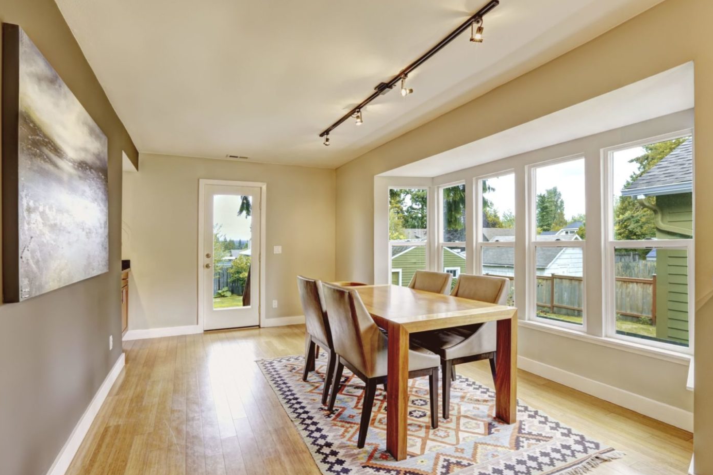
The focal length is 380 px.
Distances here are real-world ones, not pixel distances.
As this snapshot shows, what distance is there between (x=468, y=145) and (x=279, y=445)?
107 inches

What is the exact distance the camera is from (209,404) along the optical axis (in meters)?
2.77

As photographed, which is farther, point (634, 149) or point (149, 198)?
point (149, 198)

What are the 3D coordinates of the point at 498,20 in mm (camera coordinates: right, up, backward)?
(755, 1159, -2026)

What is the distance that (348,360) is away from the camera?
2.35 m

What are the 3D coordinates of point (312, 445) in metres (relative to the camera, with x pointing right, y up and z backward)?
(-0.26, -1.23, -2.20)

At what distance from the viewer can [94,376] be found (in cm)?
262

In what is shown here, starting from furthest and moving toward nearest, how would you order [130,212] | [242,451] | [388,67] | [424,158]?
[130,212] → [424,158] → [388,67] → [242,451]

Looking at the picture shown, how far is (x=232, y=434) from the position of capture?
2.33 m

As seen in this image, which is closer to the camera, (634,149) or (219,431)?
(219,431)

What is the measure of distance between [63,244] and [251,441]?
1.51 meters

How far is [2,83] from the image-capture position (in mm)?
1327

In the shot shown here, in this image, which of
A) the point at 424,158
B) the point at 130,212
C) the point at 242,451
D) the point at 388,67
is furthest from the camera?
the point at 130,212

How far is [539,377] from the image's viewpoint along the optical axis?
330 cm

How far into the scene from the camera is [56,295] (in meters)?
1.89

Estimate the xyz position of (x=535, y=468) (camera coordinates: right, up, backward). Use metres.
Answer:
(0.93, -1.20, -1.96)

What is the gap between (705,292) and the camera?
176 centimetres

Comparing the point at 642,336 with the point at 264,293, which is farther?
the point at 264,293

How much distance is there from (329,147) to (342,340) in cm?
291

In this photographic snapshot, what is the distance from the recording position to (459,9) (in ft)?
6.31

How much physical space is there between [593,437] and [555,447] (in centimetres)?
31

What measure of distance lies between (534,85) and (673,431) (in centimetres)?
238

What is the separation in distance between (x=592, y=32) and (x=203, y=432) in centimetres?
334
